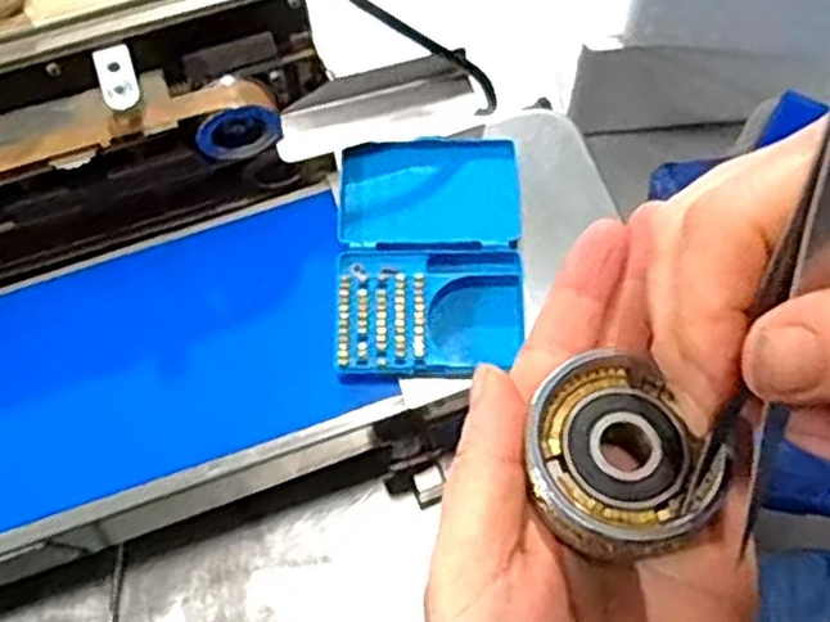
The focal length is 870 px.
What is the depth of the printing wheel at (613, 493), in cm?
21.1
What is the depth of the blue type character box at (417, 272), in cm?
49.4
